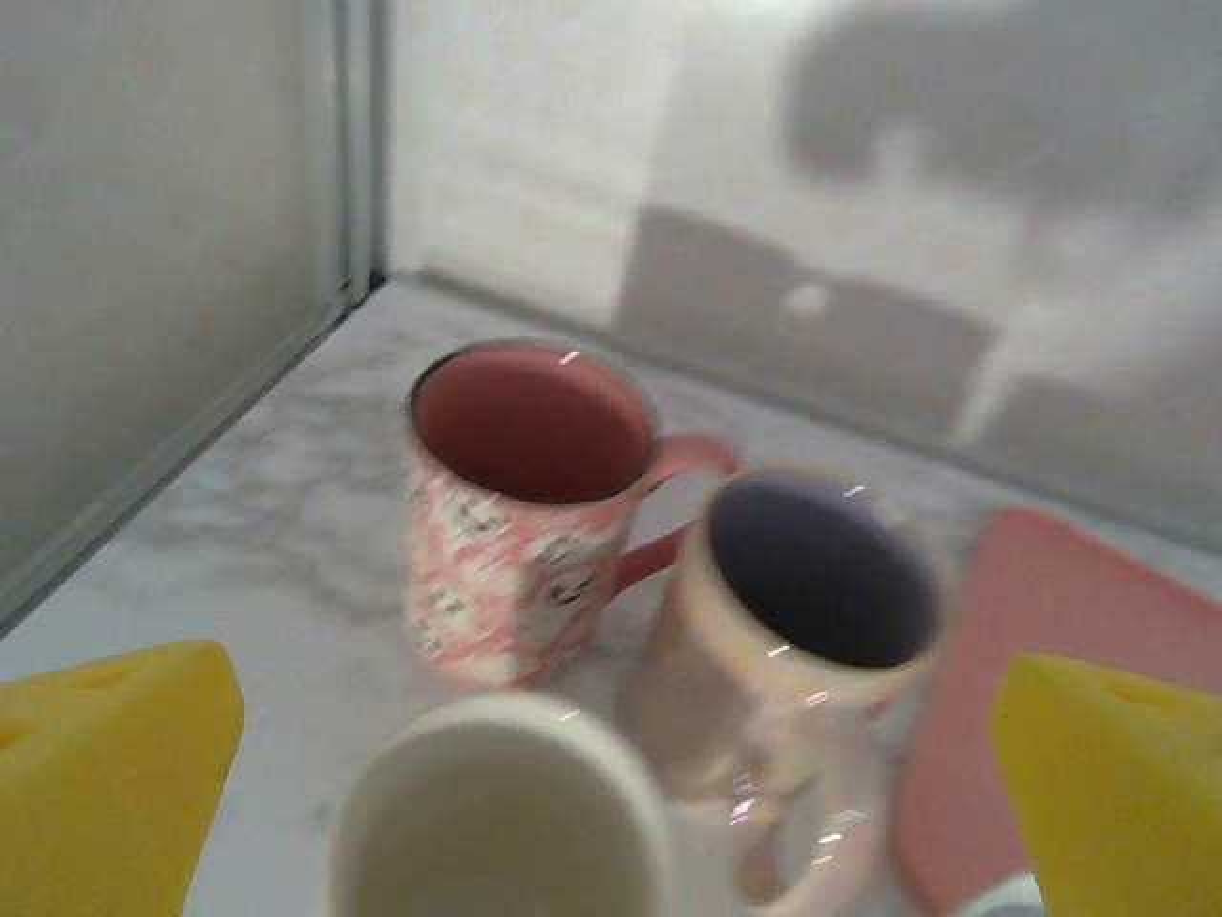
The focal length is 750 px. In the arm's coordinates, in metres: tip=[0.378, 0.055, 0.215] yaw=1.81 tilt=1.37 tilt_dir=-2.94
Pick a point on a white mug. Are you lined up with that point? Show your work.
White mug: pixel (501, 826)
Spot straight below the gripper: below the picture
Error right in the picture ≈ -0.005 m
Error up in the picture ≈ 0.029 m
Picture right, in the arm's axes = (cos(yaw), sin(yaw)) = (cos(1.81), sin(1.81)) = (-0.237, 0.972)
Picture up, in the arm's axes = (-sin(yaw), cos(yaw)) = (-0.972, -0.237)
Move = error right · picture right + error up · picture up = -0.005 · (-0.237, 0.972) + 0.029 · (-0.972, -0.237) = (-0.027, -0.012) m
Target = tip + move = (0.378, 0.055) + (-0.027, -0.012) = (0.351, 0.043) m
Distance to move = √((-0.027)² + (-0.012)²) = 0.030 m
Lined up (within 0.02 m)? 0.030 ≥ 0.02, so no
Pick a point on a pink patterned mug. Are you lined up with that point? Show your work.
Pink patterned mug: pixel (520, 512)
Spot straight below the gripper: below the picture
Error right in the picture ≈ -0.013 m
Error up in the picture ≈ 0.111 m
Picture right, in the arm's axes = (cos(yaw), sin(yaw)) = (cos(1.81), sin(1.81)) = (-0.237, 0.972)
Picture up, in the arm's axes = (-sin(yaw), cos(yaw)) = (-0.972, -0.237)
Move = error right · picture right + error up · picture up = -0.013 · (-0.237, 0.972) + 0.111 · (-0.972, -0.237) = (-0.105, -0.039) m
Target = tip + move = (0.378, 0.055) + (-0.105, -0.039) = (0.273, 0.016) m
Distance to move = √((-0.105)² + (-0.039)²) = 0.112 m
Lined up (within 0.02 m)? 0.112 ≥ 0.02, so no
